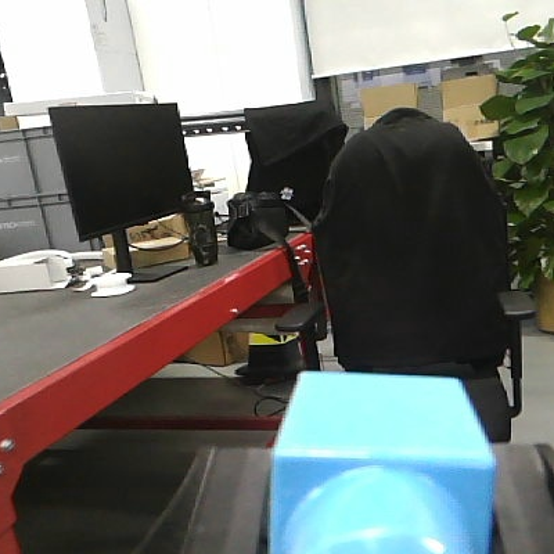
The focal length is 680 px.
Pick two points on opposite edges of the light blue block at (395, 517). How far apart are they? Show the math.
True size ≈ 2.9 cm
Opposite edges: (269, 517), (492, 517)
Size in pixels = 492 − 269 = 223 px
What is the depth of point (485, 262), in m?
1.824
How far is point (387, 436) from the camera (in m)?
0.092
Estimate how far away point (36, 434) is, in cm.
104.8
